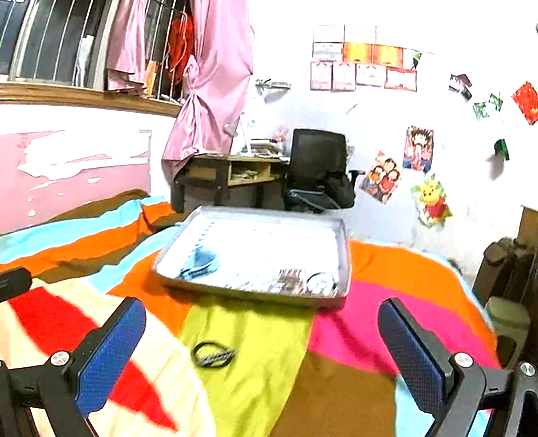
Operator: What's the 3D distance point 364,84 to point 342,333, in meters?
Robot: 2.23 metres
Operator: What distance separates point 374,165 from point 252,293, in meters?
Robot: 2.01 metres
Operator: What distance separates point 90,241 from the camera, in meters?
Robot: 0.82 metres
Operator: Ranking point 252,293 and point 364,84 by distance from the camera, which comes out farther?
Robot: Point 364,84
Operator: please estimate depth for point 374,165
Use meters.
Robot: 2.14 metres
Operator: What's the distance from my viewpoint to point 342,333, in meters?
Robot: 0.39 metres
